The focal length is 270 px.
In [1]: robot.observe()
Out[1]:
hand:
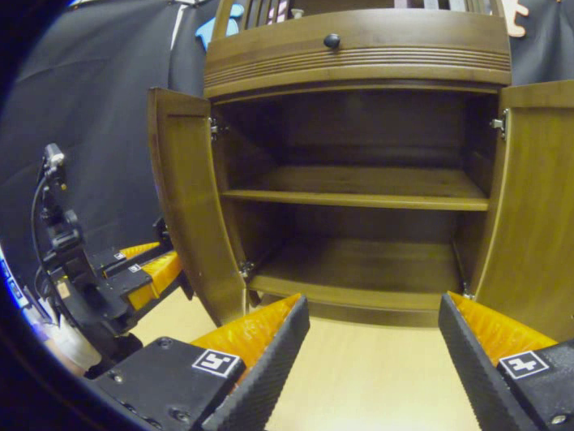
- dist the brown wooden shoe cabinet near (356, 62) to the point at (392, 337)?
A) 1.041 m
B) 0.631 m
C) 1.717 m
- B)
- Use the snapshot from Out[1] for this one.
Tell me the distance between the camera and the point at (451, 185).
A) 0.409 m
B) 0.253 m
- A)
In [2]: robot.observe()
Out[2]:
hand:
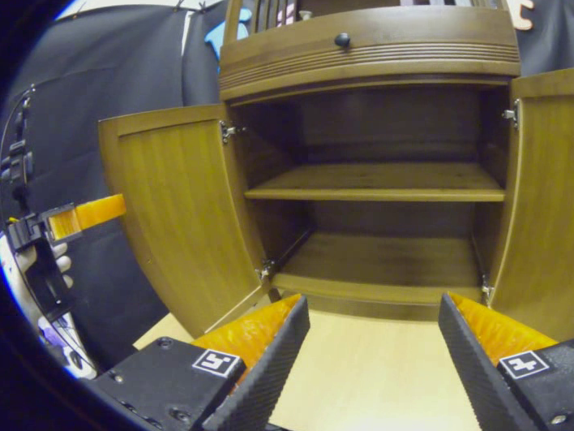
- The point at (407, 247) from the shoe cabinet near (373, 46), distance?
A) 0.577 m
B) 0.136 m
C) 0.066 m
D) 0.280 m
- A)
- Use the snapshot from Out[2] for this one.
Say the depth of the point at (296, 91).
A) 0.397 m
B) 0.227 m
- A)
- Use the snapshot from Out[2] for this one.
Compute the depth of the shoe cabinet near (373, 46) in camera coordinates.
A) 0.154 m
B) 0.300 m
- B)
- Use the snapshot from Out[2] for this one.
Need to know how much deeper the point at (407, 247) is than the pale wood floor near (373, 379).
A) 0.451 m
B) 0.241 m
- B)
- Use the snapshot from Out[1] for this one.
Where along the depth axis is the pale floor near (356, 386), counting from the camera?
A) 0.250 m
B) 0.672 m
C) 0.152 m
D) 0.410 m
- D)
